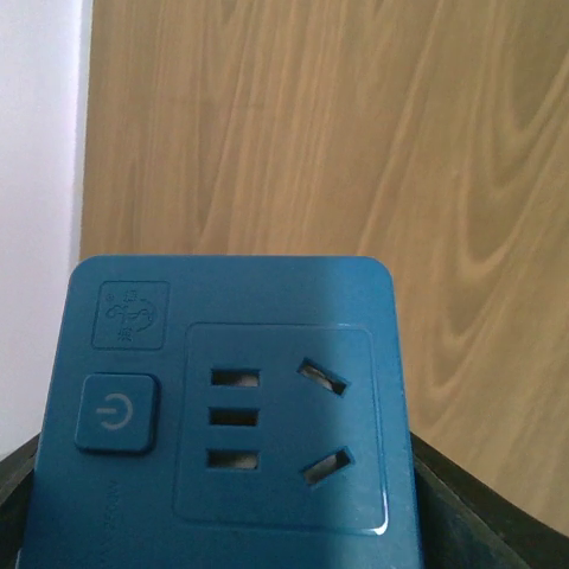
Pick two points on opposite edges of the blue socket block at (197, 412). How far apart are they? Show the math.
Actual span ≈ 5.7 cm
Opposite edges: (46, 412), (406, 412)
Apparent span = 406 − 46 = 360 px
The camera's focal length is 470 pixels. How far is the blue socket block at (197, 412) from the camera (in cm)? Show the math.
Depth = focal length × actual span ÷ apparent span = 470 × 5.7 ÷ 360 = 7.4 cm
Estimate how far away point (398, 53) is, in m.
0.22
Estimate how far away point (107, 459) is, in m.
0.07
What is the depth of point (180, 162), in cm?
30.9
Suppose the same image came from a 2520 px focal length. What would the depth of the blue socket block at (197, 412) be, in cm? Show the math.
Depth = focal length × actual span ÷ apparent span = 2520 × 5.7 ÷ 360 = 39.9 cm
